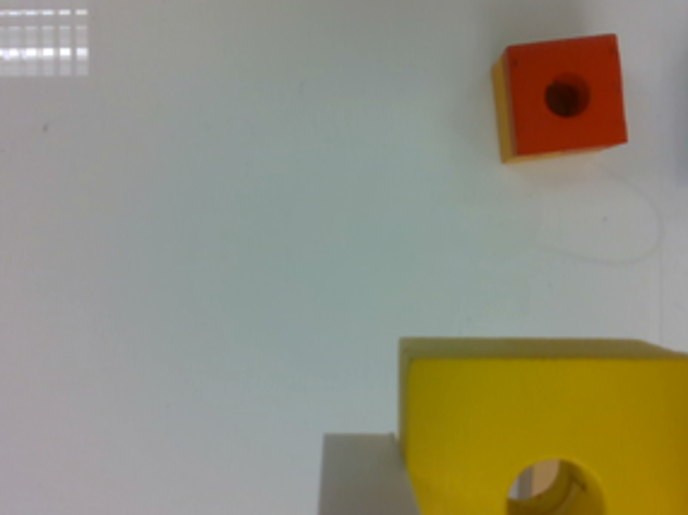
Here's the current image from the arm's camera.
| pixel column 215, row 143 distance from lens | 30.1 centimetres |
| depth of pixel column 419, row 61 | 29.8 centimetres |
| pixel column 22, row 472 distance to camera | 30.8 centimetres |
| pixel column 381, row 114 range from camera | 29.9 centimetres |
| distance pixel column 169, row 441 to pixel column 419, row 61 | 18.6 centimetres |
